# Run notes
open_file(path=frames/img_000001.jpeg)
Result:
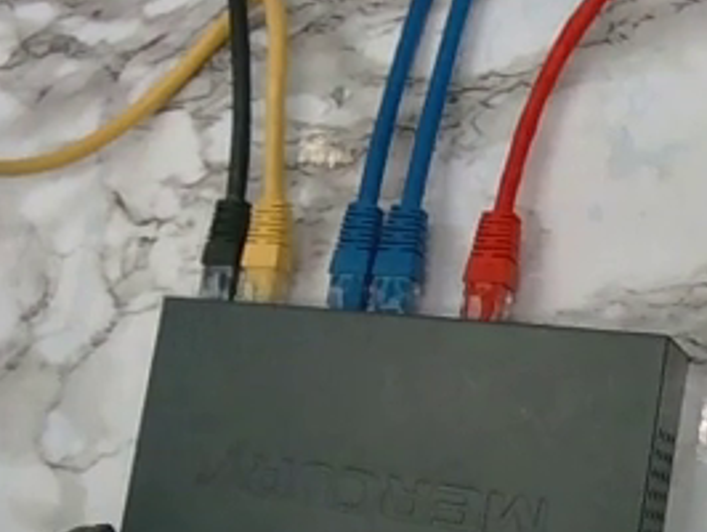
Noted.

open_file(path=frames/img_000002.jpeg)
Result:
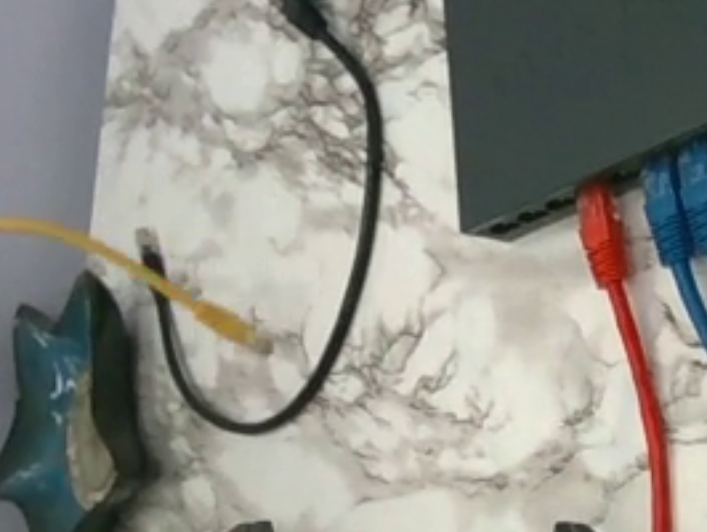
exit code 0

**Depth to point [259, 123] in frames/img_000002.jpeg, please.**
23.0 in

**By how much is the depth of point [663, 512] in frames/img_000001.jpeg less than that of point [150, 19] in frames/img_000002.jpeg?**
18.4 in

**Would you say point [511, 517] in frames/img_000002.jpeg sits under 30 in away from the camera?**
Yes

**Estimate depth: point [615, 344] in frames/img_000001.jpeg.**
10.0 in

